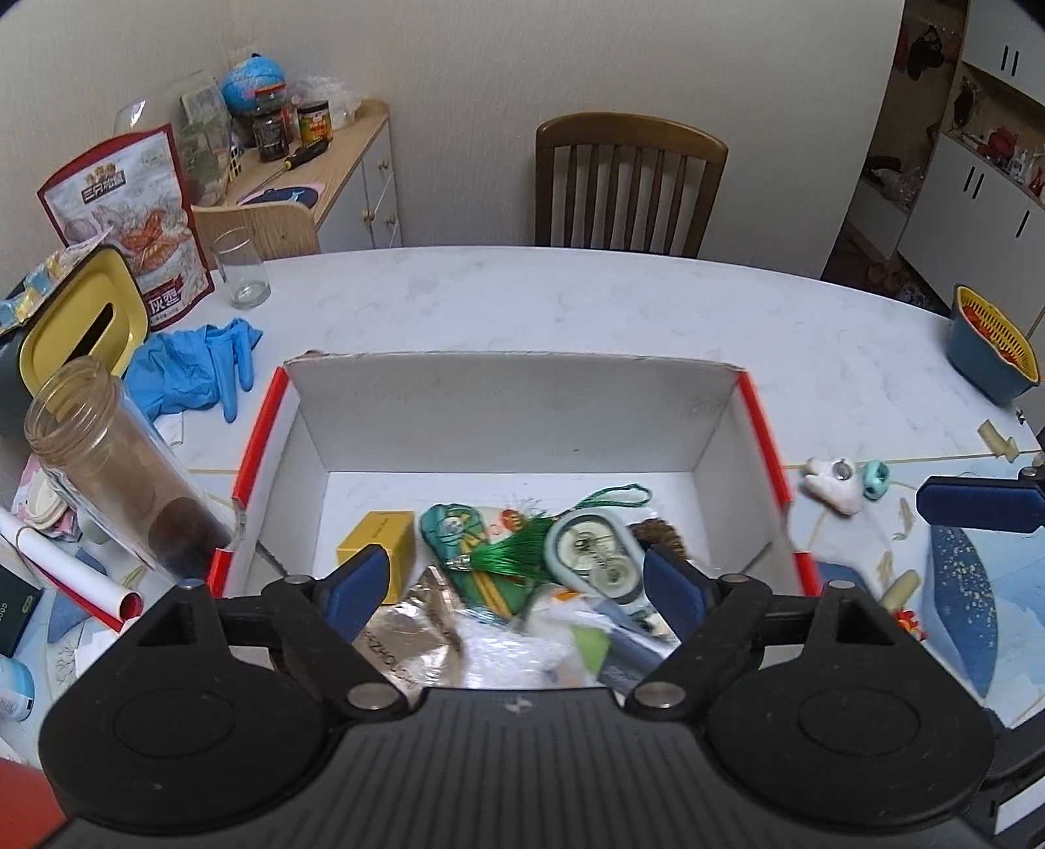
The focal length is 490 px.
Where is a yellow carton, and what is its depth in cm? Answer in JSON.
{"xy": [390, 529], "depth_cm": 26.8}
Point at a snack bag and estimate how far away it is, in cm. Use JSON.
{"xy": [147, 181], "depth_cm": 34.1}
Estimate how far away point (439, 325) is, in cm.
45.0
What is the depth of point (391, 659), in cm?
23.1
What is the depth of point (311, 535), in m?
0.299
